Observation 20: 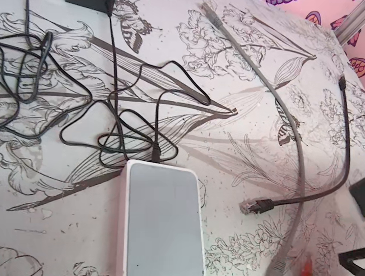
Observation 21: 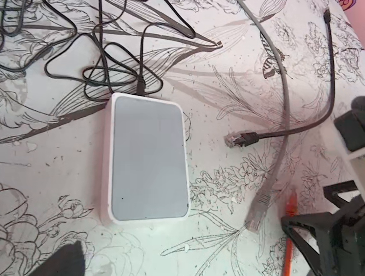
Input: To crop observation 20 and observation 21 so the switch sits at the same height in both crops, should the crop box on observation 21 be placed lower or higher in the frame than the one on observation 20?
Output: higher
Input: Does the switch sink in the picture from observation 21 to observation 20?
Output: yes
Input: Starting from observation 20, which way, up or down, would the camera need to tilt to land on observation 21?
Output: down
